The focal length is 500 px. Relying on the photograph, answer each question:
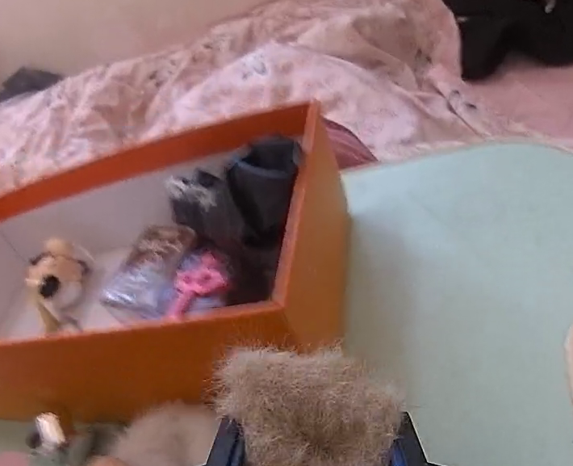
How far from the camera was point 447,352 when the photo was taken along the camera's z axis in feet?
0.631

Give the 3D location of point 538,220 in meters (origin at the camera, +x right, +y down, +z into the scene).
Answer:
(0.127, -0.009, 0.229)

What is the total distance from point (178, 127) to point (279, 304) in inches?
25.86

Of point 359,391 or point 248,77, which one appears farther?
point 248,77

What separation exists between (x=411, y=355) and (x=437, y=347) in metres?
0.011

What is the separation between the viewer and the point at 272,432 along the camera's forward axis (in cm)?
10.2

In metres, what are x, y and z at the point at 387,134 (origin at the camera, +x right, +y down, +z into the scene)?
(0.117, -0.117, 0.568)

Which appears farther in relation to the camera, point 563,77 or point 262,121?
point 563,77

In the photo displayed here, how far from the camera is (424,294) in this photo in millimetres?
219

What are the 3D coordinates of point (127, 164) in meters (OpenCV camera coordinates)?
(-0.098, -0.044, 0.294)

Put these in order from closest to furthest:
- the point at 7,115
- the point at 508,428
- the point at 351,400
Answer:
1. the point at 351,400
2. the point at 508,428
3. the point at 7,115

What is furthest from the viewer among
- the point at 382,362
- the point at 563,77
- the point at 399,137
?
the point at 563,77

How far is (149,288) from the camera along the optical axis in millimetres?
245

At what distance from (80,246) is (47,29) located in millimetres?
1346

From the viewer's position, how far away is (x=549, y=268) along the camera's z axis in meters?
0.205

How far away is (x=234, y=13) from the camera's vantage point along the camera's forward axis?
4.514 feet

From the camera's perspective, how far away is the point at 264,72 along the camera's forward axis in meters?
0.751

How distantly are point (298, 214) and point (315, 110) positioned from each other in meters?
0.080

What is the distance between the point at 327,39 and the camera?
30.67 inches

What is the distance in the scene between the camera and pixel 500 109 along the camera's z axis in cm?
71.5

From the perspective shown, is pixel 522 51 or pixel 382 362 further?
pixel 522 51

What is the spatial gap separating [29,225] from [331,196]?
0.225 m

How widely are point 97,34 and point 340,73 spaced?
1018 millimetres
